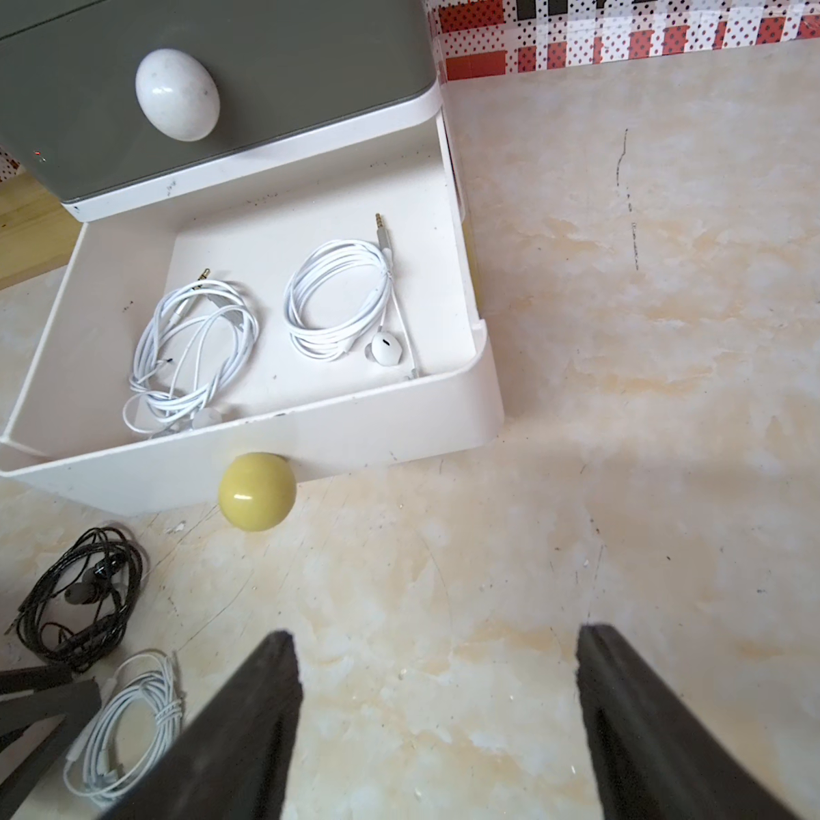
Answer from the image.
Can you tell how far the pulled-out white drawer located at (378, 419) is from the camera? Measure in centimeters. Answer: 16.9 cm
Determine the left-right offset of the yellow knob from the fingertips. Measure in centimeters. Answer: Left 6.8 cm
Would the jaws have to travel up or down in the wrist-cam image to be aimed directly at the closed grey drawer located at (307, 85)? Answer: Up
